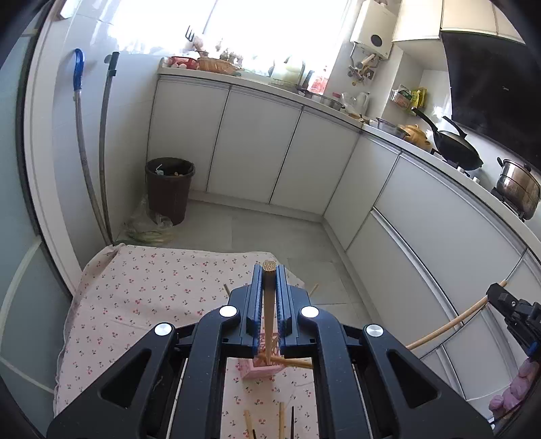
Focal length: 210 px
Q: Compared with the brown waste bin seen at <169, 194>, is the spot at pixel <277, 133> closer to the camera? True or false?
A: false
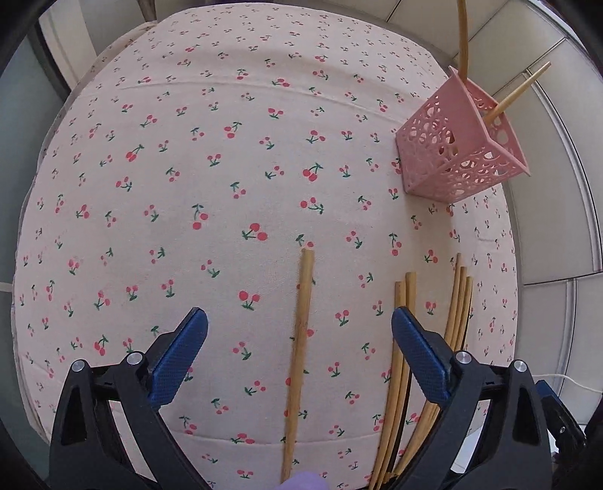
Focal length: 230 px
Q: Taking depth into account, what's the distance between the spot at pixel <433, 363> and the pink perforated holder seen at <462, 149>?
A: That's roughly 0.135 m.
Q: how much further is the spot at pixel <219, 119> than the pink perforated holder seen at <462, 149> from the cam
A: It's 0.047 m farther away.
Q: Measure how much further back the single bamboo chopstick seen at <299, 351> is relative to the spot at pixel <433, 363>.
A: Around 0.081 m deeper.
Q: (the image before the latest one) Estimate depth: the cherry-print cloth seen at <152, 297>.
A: 0.406 m.
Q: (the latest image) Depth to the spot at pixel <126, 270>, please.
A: Estimated at 0.130 m.
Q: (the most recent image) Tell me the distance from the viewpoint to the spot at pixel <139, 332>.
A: The camera is 0.124 m from the spot at pixel <139, 332>.
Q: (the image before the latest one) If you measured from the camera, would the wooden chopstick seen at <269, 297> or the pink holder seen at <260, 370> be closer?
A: It's the wooden chopstick.
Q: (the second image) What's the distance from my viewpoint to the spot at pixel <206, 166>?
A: Roughly 0.157 m.
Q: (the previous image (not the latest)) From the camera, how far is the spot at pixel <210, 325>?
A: Around 0.068 m.
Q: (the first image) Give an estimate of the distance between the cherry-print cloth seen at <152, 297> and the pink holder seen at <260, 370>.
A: Just about 0.296 m.
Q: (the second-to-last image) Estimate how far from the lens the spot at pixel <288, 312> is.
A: The depth is 0.080 m.
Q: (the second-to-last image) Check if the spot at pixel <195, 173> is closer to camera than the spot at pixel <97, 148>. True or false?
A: false
